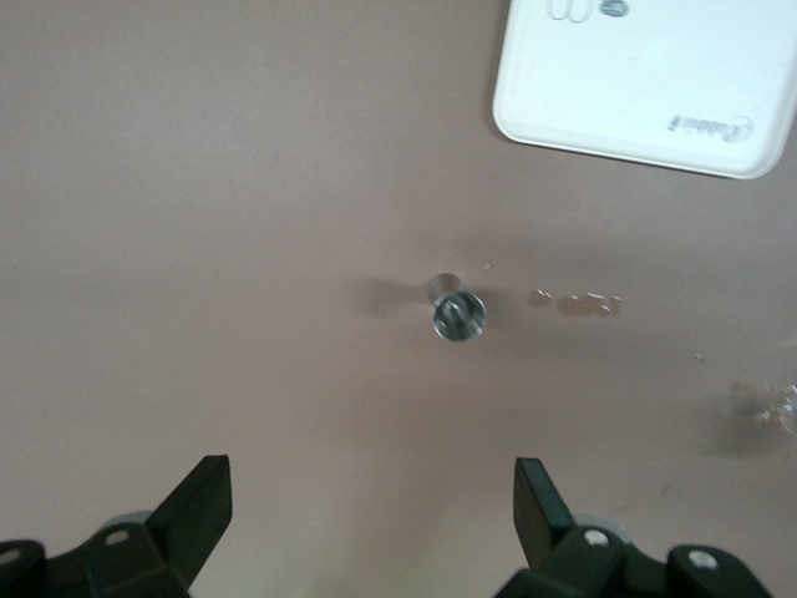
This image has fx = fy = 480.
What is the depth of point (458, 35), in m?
0.482
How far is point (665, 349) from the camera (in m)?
0.567
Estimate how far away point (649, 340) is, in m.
0.564
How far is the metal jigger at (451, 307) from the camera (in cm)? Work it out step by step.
True size: about 4.6 cm
Opposite edges: (433, 311), (482, 301)
Size in the image = sqrt((482 - 433)^2 + (311 - 301)^2) = 50 px
Distance from the camera = focal length * true size / size in the image = 480 * 4.6 / 50 = 44.2 cm
